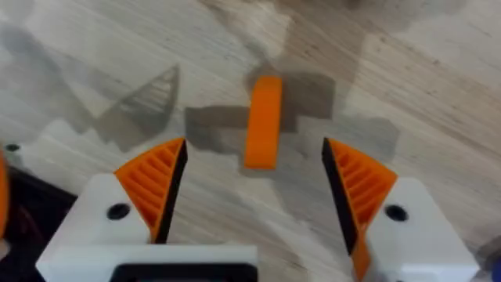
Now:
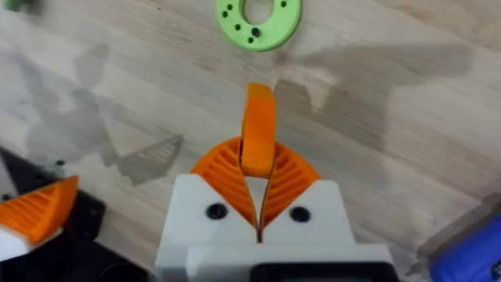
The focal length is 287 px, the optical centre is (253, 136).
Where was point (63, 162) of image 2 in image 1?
[16, 147]
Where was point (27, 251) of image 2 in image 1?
out of view
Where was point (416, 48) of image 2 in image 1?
out of view
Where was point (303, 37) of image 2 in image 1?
out of view
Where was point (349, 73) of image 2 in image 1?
[447, 26]
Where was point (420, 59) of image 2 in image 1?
out of view
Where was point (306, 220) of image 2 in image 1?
on the gripper
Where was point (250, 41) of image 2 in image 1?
out of view
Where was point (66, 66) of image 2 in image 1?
out of view
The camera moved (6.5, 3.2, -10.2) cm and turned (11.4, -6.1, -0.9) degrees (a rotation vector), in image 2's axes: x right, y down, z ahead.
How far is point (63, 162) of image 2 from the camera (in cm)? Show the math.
Same point in image 1: (16, 147)
Lens distortion: small
Corrected for the turn = (16, 147) rotated by (-11.4, 6.1, 0.9) degrees = (58, 199)
Parallax in y = 199 - 162 = 37 px
Pixels from centre = 199 - 136 = 63 px
Depth = (focal length · move down - pixels from centre · move ahead) / parallax = (287 · 3.2 - 63 · (-10.2)) / 37 = (918.4 - (-642.6)) / 37 = 1561 / 37 = 42.2 cm
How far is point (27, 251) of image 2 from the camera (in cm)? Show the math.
Same point in image 1: out of view, so can't triangulate
Depth ≈ 21.5 cm
